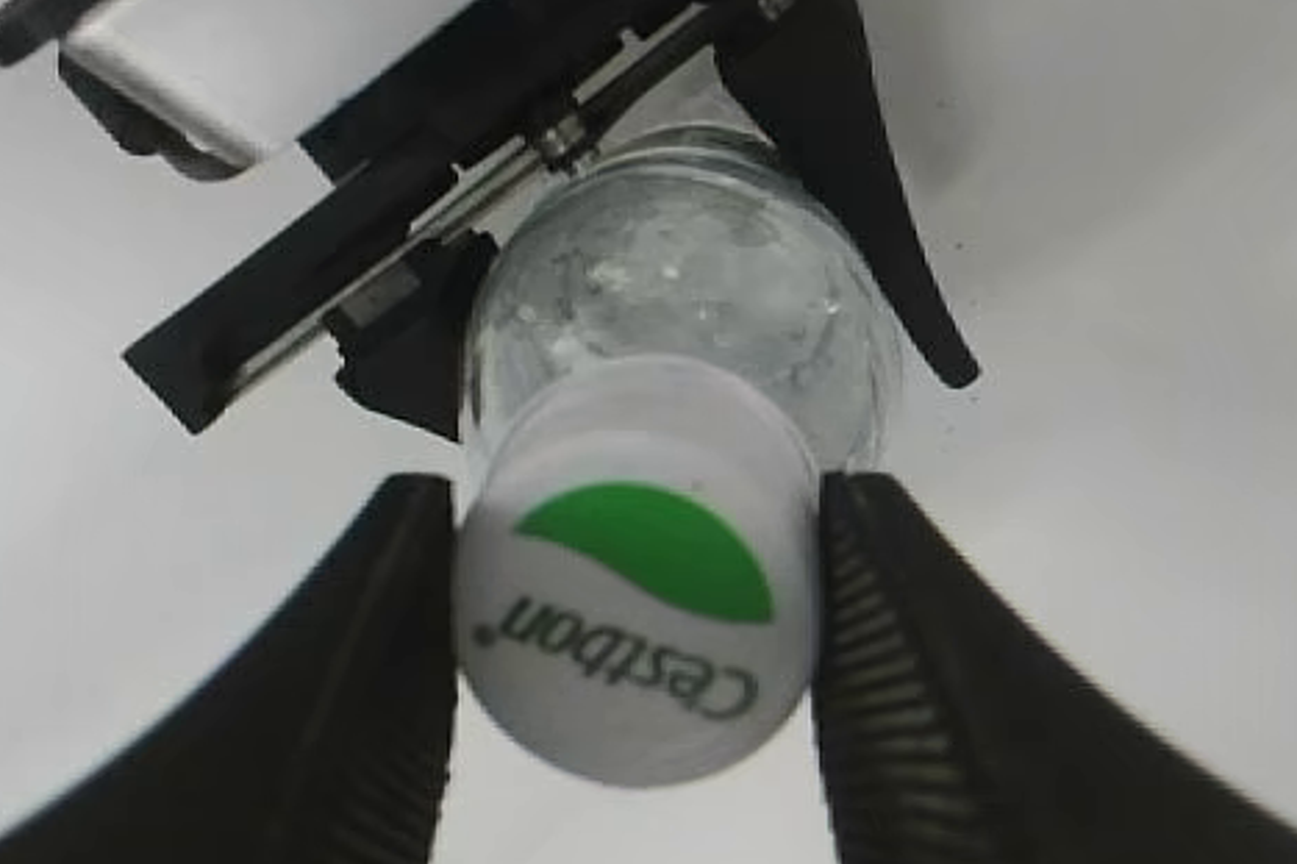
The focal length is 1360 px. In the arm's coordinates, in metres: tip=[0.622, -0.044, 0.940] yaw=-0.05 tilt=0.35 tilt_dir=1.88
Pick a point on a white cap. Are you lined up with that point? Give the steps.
White cap: at (637, 615)
Spot straight below the gripper: (640, 577)
Offset right in the image ≈ 0.003 m
Offset up in the image ≈ 0.004 m
Image right, in the arm's axes = (cos(yaw), sin(yaw)) = (cos(-0.05), sin(-0.05)) = (0.999, -0.050)
Image up, in the arm's axes = (-sin(yaw), cos(yaw)) = (0.050, 0.999)
Move = offset right * image right + offset up * image up = 0.003 * (0.999, -0.050) + 0.004 * (0.050, 0.999) = (0.003, 0.004) m
New position = tip + move = (0.622, -0.044) + (0.003, 0.004) = (0.625, -0.040) m
Length of the move = sqrt(0.003^2 + 0.004^2) = 0.005 m
Lined up (within 0.02 m)? 0.005 < 0.02, so yes
